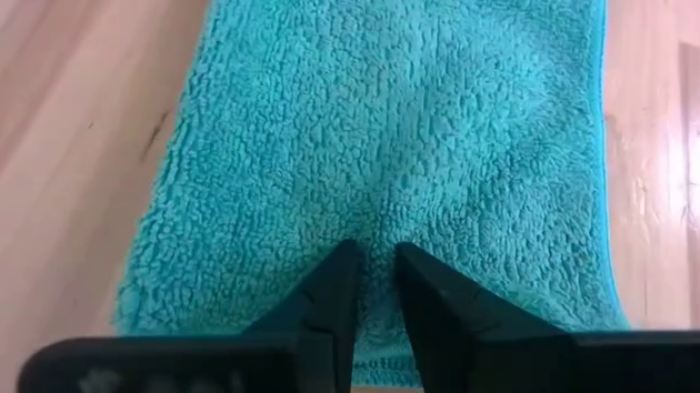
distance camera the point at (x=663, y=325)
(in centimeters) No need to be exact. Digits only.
10
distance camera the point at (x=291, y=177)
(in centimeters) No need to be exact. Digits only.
10
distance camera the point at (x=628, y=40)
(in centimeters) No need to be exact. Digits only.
13
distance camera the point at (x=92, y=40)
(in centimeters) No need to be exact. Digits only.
11
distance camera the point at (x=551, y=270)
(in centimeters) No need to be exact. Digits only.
10
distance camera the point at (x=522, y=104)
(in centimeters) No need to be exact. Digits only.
11
